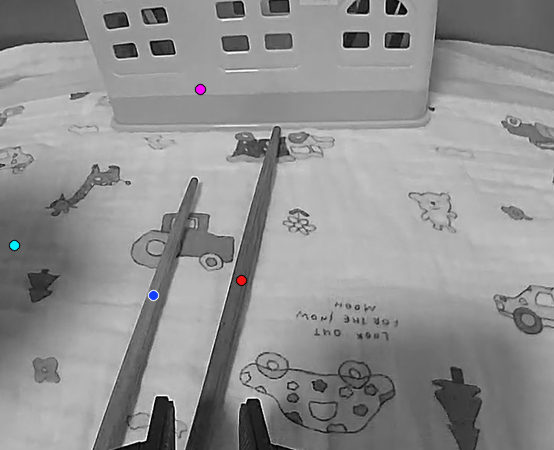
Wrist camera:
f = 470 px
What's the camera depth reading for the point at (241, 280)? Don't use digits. eighteen centimetres
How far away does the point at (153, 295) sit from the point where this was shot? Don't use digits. eighteen centimetres
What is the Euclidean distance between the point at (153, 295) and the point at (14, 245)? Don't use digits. nine centimetres
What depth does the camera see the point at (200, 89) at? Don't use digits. twenty-five centimetres
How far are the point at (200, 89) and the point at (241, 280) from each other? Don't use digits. twelve centimetres
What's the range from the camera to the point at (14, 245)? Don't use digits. twenty-one centimetres
